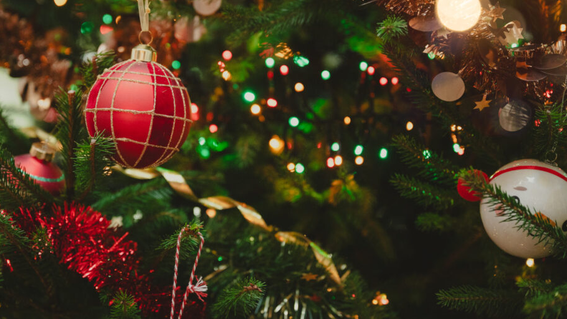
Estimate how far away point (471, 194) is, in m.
0.98
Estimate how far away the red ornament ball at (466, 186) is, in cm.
99.0
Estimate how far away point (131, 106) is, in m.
0.90
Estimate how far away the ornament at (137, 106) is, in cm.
94.0
